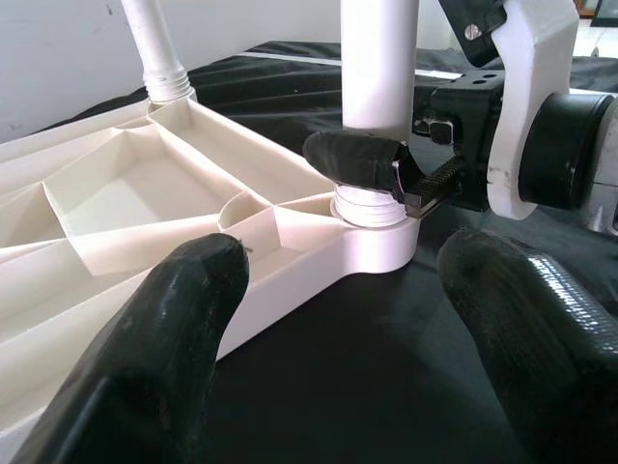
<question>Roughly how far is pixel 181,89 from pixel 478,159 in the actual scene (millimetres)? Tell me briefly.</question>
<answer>Straight-line distance, pixel 181,89 to pixel 478,159: 328 millimetres.</answer>
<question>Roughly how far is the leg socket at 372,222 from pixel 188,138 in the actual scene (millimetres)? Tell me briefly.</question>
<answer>Straight-line distance, the leg socket at 372,222 to pixel 188,138: 253 millimetres.</answer>
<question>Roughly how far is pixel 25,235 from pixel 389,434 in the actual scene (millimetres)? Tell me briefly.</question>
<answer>Straight-line distance, pixel 25,235 to pixel 389,434: 291 millimetres.</answer>
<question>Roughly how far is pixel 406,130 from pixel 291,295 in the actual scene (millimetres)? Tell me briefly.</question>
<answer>Straight-line distance, pixel 406,130 to pixel 291,295: 103 millimetres.</answer>
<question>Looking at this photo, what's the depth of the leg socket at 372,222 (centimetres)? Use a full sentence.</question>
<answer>The camera sees the leg socket at 372,222 at a depth of 20.7 centimetres.</answer>
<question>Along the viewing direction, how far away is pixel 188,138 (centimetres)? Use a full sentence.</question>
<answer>The camera sees pixel 188,138 at a depth of 38.6 centimetres.</answer>
